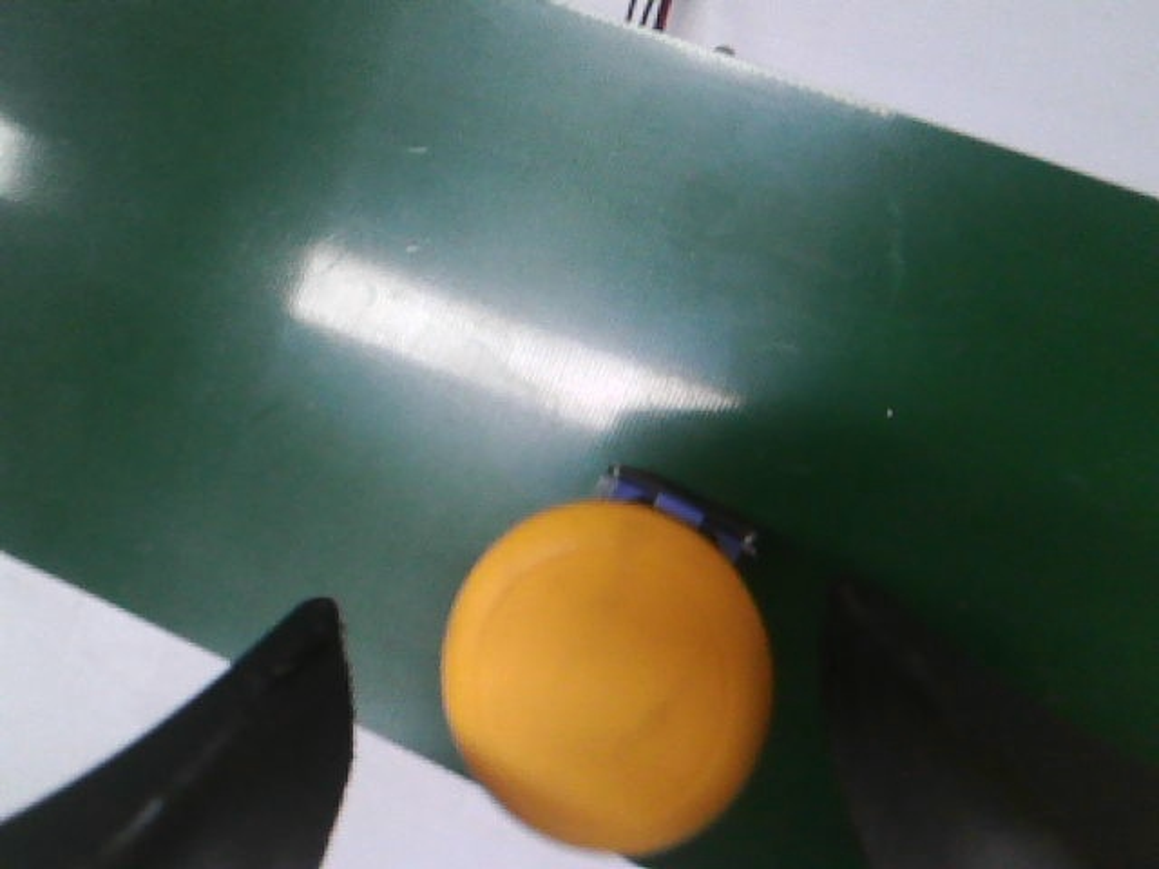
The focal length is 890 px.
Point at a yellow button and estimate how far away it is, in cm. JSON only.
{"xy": [609, 659], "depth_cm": 10.4}
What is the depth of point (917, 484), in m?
0.167
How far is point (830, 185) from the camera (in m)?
0.172
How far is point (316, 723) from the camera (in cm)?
10.7
